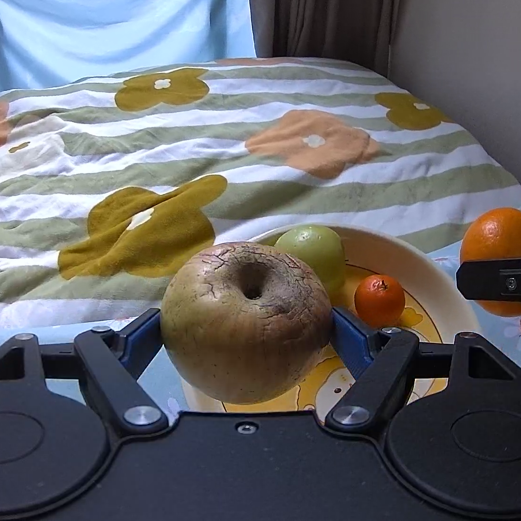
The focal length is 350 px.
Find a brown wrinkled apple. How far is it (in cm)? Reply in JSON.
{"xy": [245, 322], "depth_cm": 11.7}
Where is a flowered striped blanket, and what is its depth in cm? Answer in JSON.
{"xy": [157, 161], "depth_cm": 70.1}
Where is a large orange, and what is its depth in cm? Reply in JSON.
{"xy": [503, 247], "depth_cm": 13.3}
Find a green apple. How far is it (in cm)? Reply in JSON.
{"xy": [316, 249], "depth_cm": 23.0}
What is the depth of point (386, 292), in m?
0.224
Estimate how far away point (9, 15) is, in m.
0.958
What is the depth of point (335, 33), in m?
1.216
